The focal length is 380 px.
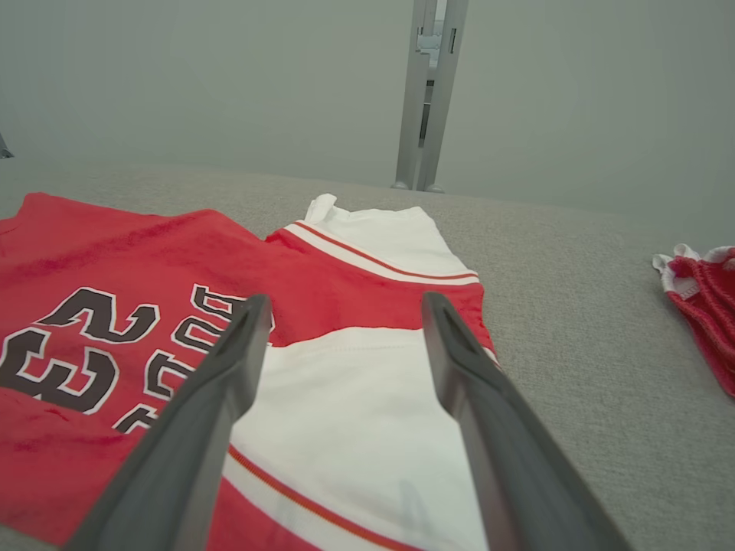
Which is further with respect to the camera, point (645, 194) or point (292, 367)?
point (645, 194)

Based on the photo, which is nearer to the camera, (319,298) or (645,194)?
(319,298)

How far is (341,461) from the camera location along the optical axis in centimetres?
16.6

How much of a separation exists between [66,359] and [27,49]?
0.882 meters

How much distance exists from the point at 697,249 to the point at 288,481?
42.0 centimetres

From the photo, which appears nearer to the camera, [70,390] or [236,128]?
[70,390]

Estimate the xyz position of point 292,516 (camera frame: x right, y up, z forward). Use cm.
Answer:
(-3.0, -9.8, 15.1)

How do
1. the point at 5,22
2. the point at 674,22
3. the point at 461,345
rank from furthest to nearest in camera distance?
1. the point at 5,22
2. the point at 674,22
3. the point at 461,345

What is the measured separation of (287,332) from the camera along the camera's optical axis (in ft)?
0.754

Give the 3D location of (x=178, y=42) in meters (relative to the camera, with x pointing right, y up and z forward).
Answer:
(-0.348, 0.433, 0.658)

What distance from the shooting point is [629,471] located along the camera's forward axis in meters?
0.197

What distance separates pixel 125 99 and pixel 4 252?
0.617 metres

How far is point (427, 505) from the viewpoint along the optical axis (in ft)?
0.500

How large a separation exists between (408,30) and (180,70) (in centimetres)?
43.1

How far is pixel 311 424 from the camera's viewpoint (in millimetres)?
178

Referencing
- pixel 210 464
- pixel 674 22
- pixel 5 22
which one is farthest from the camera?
pixel 5 22

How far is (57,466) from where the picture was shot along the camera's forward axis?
16.3cm

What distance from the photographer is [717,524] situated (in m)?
0.182

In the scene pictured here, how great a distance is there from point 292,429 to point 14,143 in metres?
1.131

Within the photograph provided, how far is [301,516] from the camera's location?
151mm

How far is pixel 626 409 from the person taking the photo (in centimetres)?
22.3

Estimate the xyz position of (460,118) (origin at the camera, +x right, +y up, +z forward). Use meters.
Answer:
(0.163, 0.278, 0.681)

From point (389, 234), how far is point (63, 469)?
0.885 feet
